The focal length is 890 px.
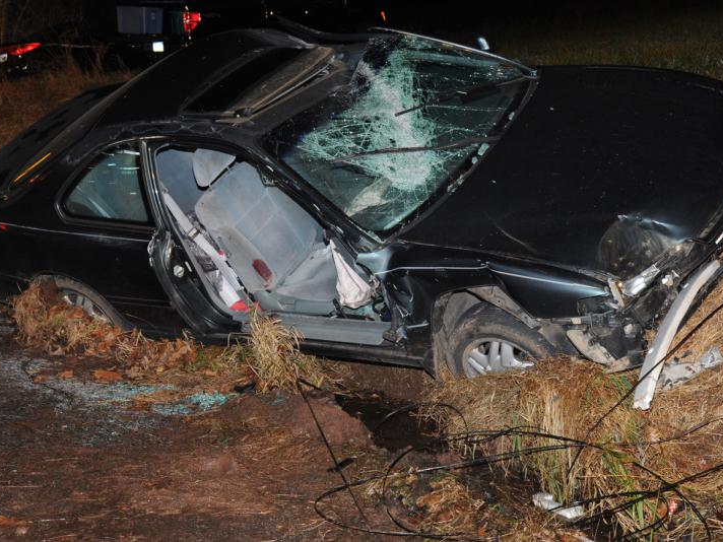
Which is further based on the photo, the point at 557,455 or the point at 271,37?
the point at 271,37

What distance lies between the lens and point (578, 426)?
392 centimetres

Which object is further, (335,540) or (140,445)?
(140,445)

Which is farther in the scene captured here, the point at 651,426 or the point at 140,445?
the point at 140,445

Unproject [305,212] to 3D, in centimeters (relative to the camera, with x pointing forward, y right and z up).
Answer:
(514, -32, 33)

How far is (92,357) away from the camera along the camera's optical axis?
573 centimetres

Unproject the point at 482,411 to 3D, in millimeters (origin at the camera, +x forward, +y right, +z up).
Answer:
(4250, 577, -669)

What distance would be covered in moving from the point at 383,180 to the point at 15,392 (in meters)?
2.56

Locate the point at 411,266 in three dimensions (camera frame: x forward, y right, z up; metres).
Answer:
(4.15, 0.23, 0.02)

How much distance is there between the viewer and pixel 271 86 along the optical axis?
16.1 feet

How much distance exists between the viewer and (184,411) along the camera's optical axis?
502 centimetres

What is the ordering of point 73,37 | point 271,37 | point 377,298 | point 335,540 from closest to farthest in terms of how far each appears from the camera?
point 335,540 < point 377,298 < point 271,37 < point 73,37

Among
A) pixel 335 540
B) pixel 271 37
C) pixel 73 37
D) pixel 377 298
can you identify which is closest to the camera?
pixel 335 540

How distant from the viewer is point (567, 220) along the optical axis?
159 inches

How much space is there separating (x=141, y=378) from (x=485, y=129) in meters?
2.55

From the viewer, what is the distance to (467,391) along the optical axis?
432cm

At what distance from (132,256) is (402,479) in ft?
6.80

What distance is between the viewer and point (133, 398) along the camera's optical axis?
5219 mm

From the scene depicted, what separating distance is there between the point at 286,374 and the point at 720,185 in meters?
2.43

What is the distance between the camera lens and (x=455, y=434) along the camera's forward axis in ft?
14.2

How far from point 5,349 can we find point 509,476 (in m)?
3.61

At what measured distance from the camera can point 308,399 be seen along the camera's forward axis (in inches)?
191

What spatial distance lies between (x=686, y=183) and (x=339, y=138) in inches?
68.7
